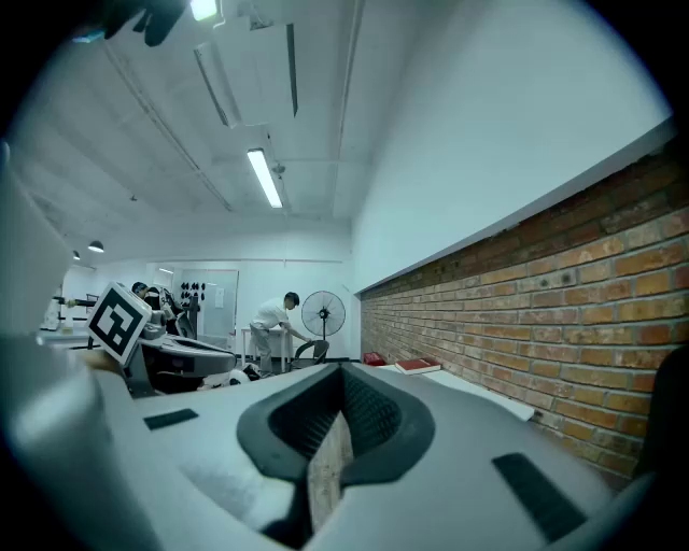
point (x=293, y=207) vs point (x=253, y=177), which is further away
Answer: point (x=293, y=207)
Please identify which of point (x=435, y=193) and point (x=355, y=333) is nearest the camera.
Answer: point (x=435, y=193)
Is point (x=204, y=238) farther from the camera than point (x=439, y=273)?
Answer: yes
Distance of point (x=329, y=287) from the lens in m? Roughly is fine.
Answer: 3.3
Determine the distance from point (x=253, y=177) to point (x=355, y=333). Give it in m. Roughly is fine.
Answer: 3.4
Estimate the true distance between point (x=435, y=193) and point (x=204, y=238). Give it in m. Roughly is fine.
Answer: 4.5
